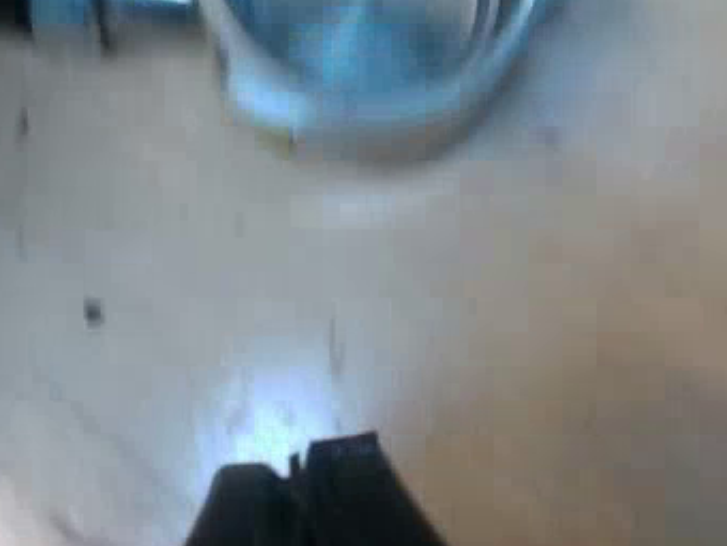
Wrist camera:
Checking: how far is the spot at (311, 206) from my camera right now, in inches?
9.8 in
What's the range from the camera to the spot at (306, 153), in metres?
0.249 m
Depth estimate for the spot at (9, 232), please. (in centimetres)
24.9 cm
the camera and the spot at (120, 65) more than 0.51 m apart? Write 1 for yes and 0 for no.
0
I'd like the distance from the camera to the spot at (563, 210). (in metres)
0.248 m
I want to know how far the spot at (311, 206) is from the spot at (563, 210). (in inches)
1.9 in
